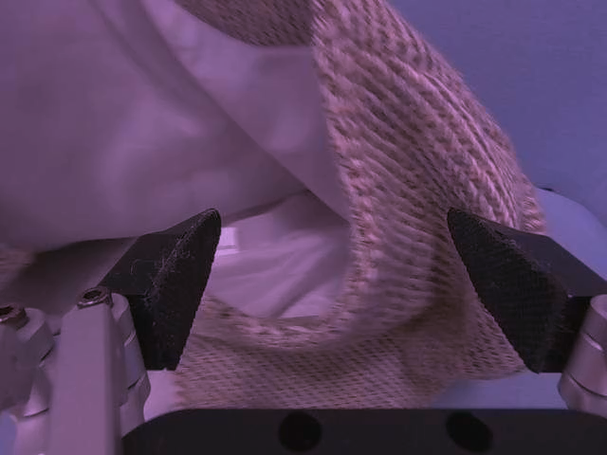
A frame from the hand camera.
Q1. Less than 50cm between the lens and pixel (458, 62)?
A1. yes

